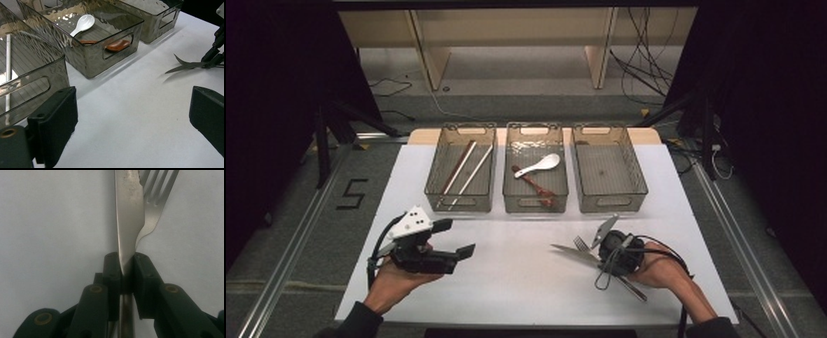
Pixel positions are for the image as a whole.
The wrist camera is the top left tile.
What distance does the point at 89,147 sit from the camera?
0.694ft

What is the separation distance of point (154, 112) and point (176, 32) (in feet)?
0.978

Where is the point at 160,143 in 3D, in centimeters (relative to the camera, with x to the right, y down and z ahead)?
(7.1, 8.8, 21.8)

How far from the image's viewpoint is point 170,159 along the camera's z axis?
0.204 m

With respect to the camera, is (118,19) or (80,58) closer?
(80,58)

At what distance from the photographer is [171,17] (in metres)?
0.399

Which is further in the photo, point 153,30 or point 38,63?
point 153,30

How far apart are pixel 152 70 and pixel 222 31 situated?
0.164m

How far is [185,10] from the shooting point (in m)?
0.644

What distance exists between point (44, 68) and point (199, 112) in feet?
0.618

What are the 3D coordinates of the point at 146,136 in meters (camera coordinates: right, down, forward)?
(0.052, 0.079, 0.224)

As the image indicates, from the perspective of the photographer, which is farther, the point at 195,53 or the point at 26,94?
the point at 195,53

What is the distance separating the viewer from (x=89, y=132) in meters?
0.226

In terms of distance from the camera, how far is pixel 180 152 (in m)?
0.210

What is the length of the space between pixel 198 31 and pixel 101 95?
1.250ft

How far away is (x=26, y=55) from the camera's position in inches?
13.03

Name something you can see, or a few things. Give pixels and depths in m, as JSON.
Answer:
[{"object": "knife", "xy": [182, 66], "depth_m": 0.335}]

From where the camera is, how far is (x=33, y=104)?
229mm
